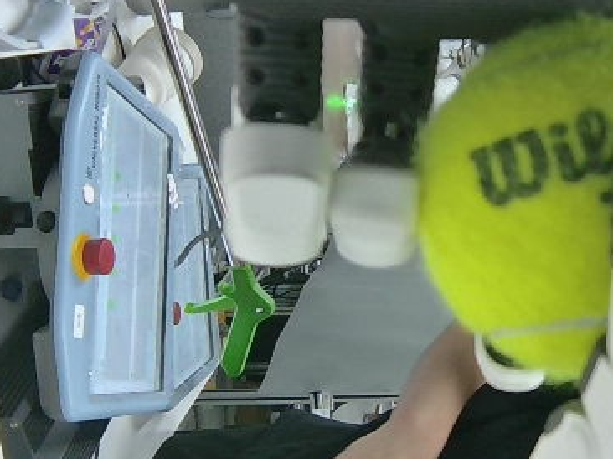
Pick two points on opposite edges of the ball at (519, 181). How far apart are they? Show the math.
Physical size: about 5.1 cm
Edge pixels: (509, 360), (528, 29)
Apparent size = sqrt((528 - 509)^2 + (360 - 29)^2) = 332 px
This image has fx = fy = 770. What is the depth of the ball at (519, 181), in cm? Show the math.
Depth = focal length * physical size / apparent size = 770 * 5.1 / 332 = 11.8 cm
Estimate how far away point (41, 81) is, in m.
0.668
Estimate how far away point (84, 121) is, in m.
0.619
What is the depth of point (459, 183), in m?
0.115
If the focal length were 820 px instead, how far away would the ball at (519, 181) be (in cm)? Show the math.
Depth = focal length * physical size / apparent size = 820 * 5.1 / 332 = 12.6 cm
